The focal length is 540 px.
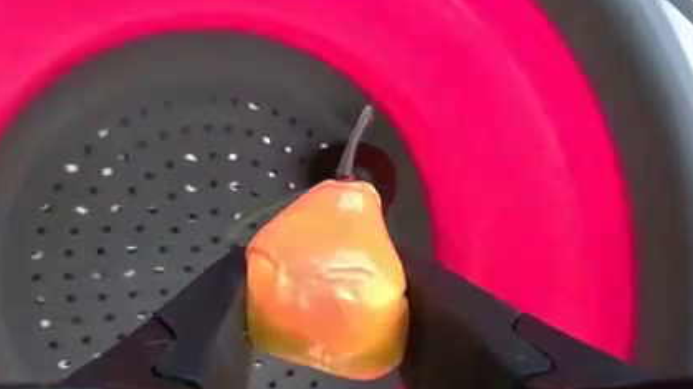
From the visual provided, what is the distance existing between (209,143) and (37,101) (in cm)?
4.8

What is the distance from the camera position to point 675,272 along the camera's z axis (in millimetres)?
127

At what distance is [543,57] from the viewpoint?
0.129 meters

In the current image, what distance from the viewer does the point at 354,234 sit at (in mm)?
95

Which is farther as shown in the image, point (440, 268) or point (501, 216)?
point (501, 216)

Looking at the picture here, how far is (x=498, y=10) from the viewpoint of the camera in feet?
0.412

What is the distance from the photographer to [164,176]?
152 mm

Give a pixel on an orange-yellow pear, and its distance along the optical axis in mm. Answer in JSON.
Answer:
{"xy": [324, 287], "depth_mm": 87}

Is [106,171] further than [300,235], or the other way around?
[106,171]

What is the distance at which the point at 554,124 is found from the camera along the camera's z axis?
0.449ft

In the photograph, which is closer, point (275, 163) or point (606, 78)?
point (606, 78)

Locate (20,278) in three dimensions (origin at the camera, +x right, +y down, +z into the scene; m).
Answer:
(-0.089, 0.023, 0.138)

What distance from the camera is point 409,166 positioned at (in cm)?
16.9

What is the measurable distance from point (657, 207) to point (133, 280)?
13.4cm

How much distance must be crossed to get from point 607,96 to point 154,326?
10.8 centimetres

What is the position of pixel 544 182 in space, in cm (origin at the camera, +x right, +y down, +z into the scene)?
(5.0, -0.3, 14.4)

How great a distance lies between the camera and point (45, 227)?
0.140 meters

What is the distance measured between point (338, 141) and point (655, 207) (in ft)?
0.273
